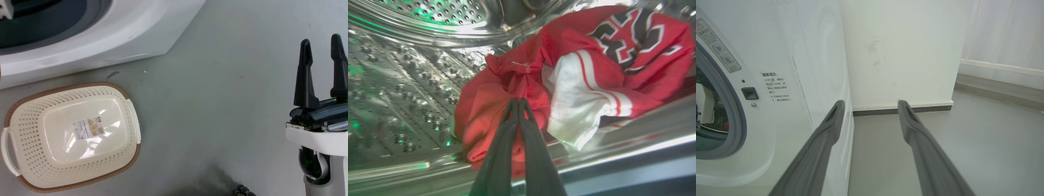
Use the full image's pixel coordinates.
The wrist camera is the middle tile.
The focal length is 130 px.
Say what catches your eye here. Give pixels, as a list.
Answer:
- red clothes [522,81]
- perforated steel drum [415,71]
- jersey [620,54]

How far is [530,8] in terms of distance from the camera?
0.923ft
